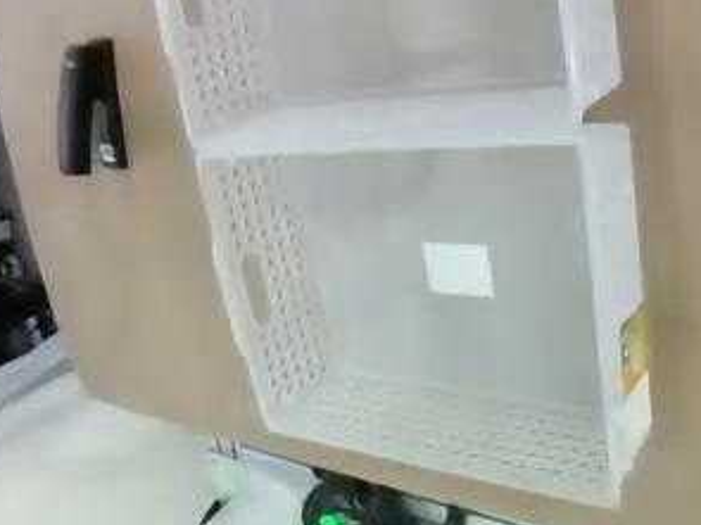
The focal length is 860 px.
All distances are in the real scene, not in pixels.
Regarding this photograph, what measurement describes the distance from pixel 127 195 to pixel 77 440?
1.35m

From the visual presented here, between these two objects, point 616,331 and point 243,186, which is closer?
point 616,331

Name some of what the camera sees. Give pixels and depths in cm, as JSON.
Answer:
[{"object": "stapler", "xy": [91, 105], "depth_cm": 71.9}]

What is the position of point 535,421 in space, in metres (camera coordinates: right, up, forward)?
(0.118, -0.102, 0.538)

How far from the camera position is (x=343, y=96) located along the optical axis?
57.0cm

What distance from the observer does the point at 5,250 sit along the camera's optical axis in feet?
9.29

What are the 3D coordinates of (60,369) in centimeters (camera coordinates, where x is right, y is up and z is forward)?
(-79.4, -27.0, 225.0)

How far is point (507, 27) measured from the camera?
1.550 feet

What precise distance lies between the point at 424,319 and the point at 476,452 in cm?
10.7

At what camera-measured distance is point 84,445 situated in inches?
77.99

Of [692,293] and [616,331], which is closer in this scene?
[616,331]

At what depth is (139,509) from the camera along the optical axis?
2.10 metres

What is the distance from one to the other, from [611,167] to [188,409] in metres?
0.55

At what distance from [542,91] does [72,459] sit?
1763 mm

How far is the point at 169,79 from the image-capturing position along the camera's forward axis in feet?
2.25

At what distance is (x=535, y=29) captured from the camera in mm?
461

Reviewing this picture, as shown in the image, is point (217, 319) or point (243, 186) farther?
point (217, 319)

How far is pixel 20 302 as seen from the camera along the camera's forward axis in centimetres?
254.2
